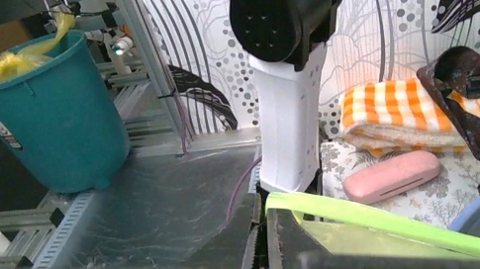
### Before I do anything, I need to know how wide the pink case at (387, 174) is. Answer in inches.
about 2.4 inches

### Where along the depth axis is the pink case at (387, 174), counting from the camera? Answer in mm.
about 637 millimetres

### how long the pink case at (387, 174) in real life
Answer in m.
about 0.165 metres

